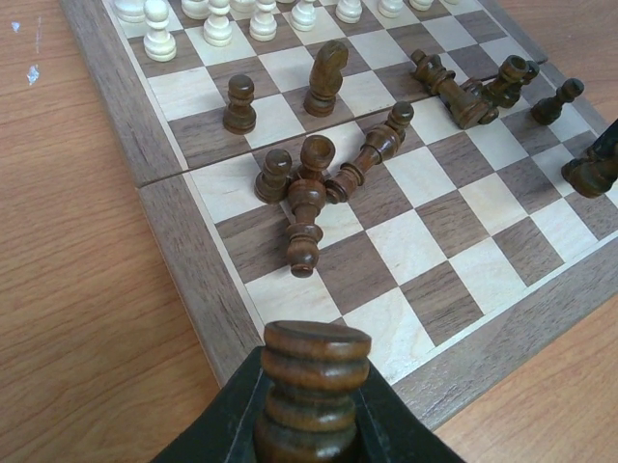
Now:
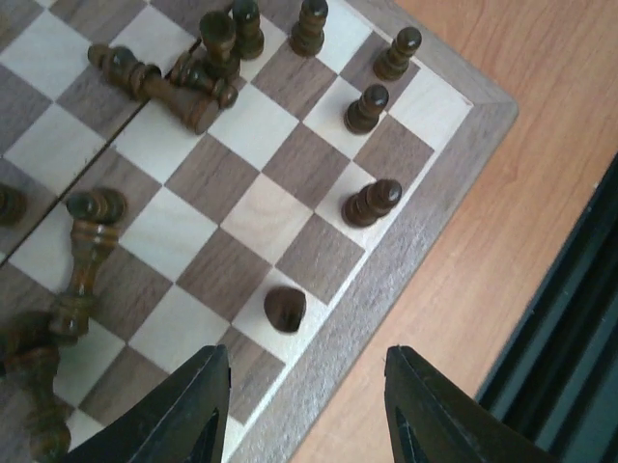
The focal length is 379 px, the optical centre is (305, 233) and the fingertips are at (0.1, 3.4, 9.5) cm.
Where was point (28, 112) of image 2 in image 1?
[354, 67]
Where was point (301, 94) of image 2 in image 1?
[533, 141]
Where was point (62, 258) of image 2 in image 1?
[345, 150]
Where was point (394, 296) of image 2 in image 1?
[585, 310]
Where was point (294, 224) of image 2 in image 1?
[511, 216]
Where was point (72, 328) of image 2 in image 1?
[348, 188]
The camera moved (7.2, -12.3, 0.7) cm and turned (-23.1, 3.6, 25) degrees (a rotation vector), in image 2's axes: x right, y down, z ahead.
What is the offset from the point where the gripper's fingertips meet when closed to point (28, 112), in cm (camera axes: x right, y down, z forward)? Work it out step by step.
Match in image 1: (354, 67)
Lens distortion: small
Without the rotation = (354, 67) rotated by (23.1, -3.6, -25) degrees = (202, -167)
Disparity in y = -167 - 112 = -279 px
Pixels from centre = -167 - 233 = -400 px
Depth = (focal length * move down - pixels from centre * move ahead) / disparity = (379 * (-12.3) - (-400) * 0.7) / (-279) = (-4661.7 - (-280)) / (-279) = -4381.7 / (-279) = 15.7 cm
Right of the camera: about -11.6 cm
Down from the camera: about -5.1 cm
Offset = (right, down, depth) - fingertips = (-11.6, -5.1, 15.7) - (0.1, 3.4, 9.5) = (-11.7, -8.5, 6.2) cm
Between the fingers? no
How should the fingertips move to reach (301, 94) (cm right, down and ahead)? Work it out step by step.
Match in image 1: (533, 141)
Lens distortion: small
Without the rotation = (533, 141) rotated by (23.1, -3.6, -25) degrees = (447, -153)
Disparity in y = -153 - 94 = -247 px
Pixels from centre = -153 - 233 = -386 px
Depth = (focal length * move down - pixels from centre * move ahead) / disparity = (379 * (-12.3) - (-386) * 0.7) / (-247) = (-4661.7 - (-270.2)) / (-247) = -4391.5 / (-247) = 17.8 cm
Right of the camera = (x - centre x) * depth / focal length = (301 - 305) * 17.8 / 379 = -0.2 cm
Down from the camera = (y - centre y) * depth / focal length = (94 - 233) * 17.8 / 379 = -6.5 cm
Offset = (right, down, depth) - fingertips = (-0.2, -6.5, 17.8) - (0.1, 3.4, 9.5) = (-0.3, -9.9, 8.3) cm
Between the fingers? no
